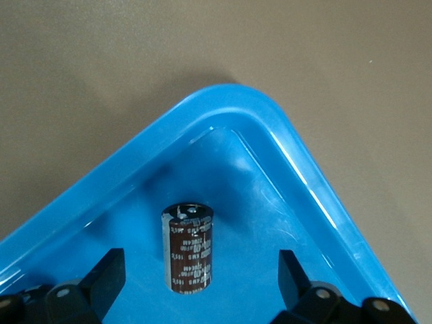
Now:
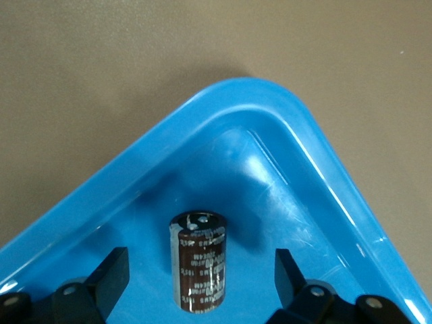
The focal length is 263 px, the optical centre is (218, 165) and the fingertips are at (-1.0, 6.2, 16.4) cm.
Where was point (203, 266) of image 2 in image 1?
[191, 251]
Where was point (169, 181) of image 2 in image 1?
[162, 175]
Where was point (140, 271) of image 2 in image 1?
[134, 257]
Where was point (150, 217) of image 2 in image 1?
[144, 206]
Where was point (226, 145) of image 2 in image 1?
[213, 143]
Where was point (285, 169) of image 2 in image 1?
[266, 165]
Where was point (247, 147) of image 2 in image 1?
[232, 145]
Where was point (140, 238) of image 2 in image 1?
[135, 226]
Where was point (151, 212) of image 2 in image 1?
[145, 202]
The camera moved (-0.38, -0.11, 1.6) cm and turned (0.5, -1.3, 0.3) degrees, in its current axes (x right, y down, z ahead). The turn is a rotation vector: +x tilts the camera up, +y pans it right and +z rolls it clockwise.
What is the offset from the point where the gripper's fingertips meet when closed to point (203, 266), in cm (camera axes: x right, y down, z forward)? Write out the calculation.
In image 1: (191, 251)
Lens distortion: small
With the camera's turn undone = (191, 251) rotated by (-0.5, 1.3, -0.3) degrees = (197, 253)
Parallax in y = 253 - 266 = -13 px
Pixels from centre = 253 - 165 = 88 px
Depth = (focal length * move down - pixels from centre * move ahead) / parallax = (263 * (-0.11) - 88 * 1.6) / (-13) = (-28.93 - 140.8) / (-13) = -169.73 / (-13) = 13.1 cm
Right of the camera = (x - centre x) * depth / focal length = (203 - 218) * 13.1 / 263 = -0.7 cm
Down from the camera = (y - centre y) * depth / focal length = (266 - 165) * 13.1 / 263 = 5.0 cm
From the fingertips = (right, down, depth) - fingertips = (-0.7, 5.0, 13.1) - (-1.0, 6.2, 16.4) = (0.3, -1.2, -3.3) cm
Is that point where the fingertips would close? maybe
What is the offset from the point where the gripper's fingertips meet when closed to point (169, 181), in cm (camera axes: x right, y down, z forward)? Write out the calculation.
In image 1: (162, 175)
Lens distortion: small
With the camera's turn undone = (162, 175) rotated by (-0.5, 1.3, -0.3) degrees = (168, 178)
Parallax in y = 178 - 181 = -3 px, too small to triangulate
Depth by eye: about 14.7 cm
Right of the camera = (x - centre x) * depth / focal length = (169 - 218) * 14.7 / 263 = -2.7 cm
Down from the camera = (y - centre y) * depth / focal length = (181 - 165) * 14.7 / 263 = 0.9 cm
From the fingertips = (right, down, depth) - fingertips = (-2.7, 0.9, 14.7) - (-1.0, 6.2, 16.4) = (-1.7, -5.3, -1.7) cm
Is that point where the fingertips would close? no
